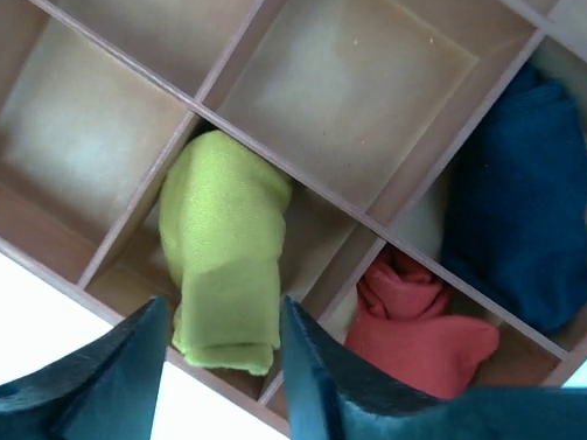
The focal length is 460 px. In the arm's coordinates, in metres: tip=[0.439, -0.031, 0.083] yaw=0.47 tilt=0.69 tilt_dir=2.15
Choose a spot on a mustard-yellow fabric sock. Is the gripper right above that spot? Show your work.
Mustard-yellow fabric sock: pixel (223, 197)
Going straight down, the gripper lands at: (228, 299)
Offset right in the picture: about -0.003 m
Offset up in the picture: about 0.034 m
Picture right, in the arm's axes = (cos(yaw), sin(yaw)) = (cos(0.47), sin(0.47)) = (0.892, 0.453)
Picture up, in the arm's axes = (-sin(yaw), cos(yaw)) = (-0.453, 0.892)
Move = offset right * picture right + offset up * picture up = -0.003 * (0.892, 0.453) + 0.034 * (-0.453, 0.892) = (-0.018, 0.029) m
New position = tip + move = (0.439, -0.031) + (-0.018, 0.029) = (0.421, -0.002) m
Length of the move = sqrt((-0.018)^2 + 0.029^2) = 0.034 m
Lined up (within 0.02 m)? 0.034 >= 0.02, so no
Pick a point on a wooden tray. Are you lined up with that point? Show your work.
Wooden tray: pixel (32, 104)
Going straight down, the gripper lands at: (228, 299)
Offset right in the picture: about -0.095 m
Offset up in the picture: about 0.074 m
Picture right, in the arm's axes = (cos(yaw), sin(yaw)) = (cos(0.47), sin(0.47)) = (0.892, 0.453)
Picture up, in the arm's axes = (-sin(yaw), cos(yaw)) = (-0.453, 0.892)
Move = offset right * picture right + offset up * picture up = -0.095 * (0.892, 0.453) + 0.074 * (-0.453, 0.892) = (-0.118, 0.023) m
New position = tip + move = (0.439, -0.031) + (-0.118, 0.023) = (0.321, -0.008) m
Length of the move = sqrt((-0.118)^2 + 0.023^2) = 0.120 m
Lined up (within 0.02 m)? 0.120 >= 0.02, so no
